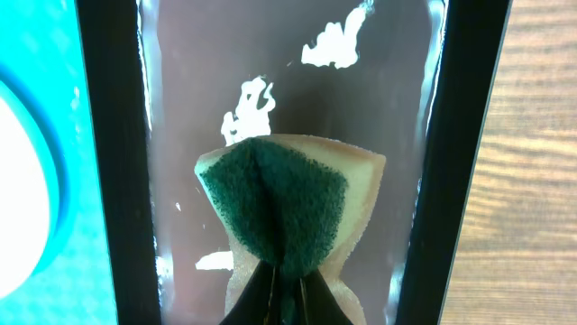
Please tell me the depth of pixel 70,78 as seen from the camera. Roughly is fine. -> 178mm from the camera.
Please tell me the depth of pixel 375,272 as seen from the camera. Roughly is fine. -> 201mm from the camera.
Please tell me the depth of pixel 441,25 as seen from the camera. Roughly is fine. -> 160mm from the camera.
